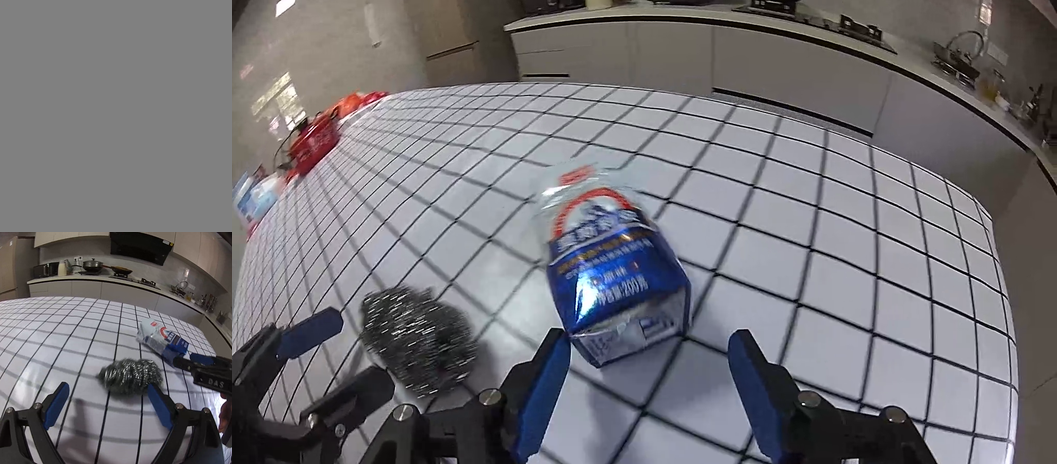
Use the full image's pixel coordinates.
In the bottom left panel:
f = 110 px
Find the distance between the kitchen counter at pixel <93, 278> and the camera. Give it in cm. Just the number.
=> 119.4
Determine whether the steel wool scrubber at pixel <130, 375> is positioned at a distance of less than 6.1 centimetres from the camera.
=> Nope.
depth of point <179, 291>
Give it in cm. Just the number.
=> 136.4
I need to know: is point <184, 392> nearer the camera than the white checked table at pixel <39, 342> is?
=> Yep.
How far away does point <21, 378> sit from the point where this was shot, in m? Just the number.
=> 0.114
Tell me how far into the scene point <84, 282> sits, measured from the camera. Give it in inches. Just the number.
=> 48.1
